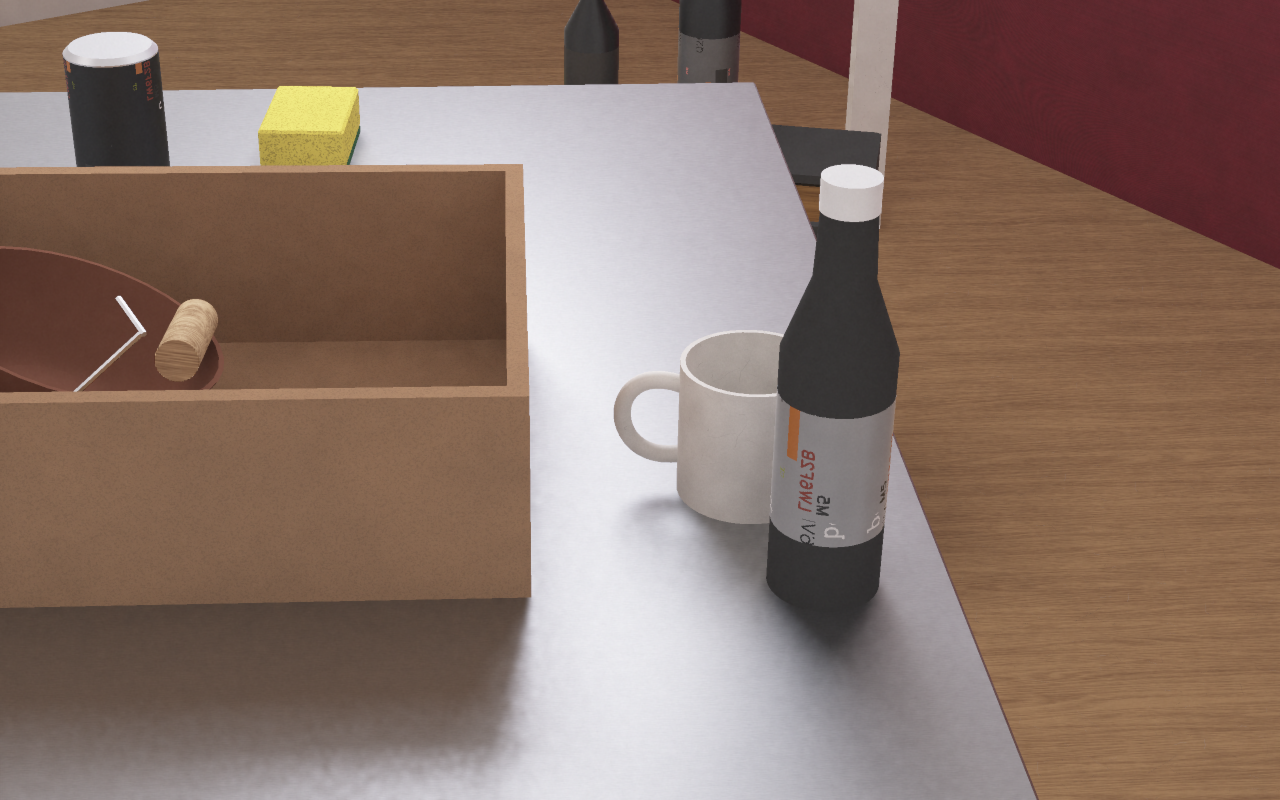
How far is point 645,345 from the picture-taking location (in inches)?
51.64

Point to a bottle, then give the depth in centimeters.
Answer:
(835, 410), 99.5 centimeters

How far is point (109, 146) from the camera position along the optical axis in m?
1.44

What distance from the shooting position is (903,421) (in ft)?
10.29

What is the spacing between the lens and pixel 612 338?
4.329 ft

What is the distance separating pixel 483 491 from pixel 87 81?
0.56m

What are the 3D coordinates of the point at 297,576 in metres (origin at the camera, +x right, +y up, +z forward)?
(-0.176, -0.091, 1.044)

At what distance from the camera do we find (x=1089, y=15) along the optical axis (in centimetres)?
385.8

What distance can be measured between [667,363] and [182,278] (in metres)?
0.31

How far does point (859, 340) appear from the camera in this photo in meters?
0.98

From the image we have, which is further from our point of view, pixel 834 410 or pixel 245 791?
pixel 834 410

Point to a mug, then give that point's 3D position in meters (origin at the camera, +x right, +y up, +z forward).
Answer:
[717,423], at (0.042, -0.013, 1.100)

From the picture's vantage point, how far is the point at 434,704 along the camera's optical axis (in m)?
0.98

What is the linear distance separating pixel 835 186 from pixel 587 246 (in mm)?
505

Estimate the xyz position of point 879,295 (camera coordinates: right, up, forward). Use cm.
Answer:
(11.7, 5.1, 99.0)

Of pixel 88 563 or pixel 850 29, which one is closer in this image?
pixel 88 563

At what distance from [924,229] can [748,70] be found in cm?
90.0

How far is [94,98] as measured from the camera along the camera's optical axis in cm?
142.2

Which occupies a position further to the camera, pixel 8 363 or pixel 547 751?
pixel 8 363
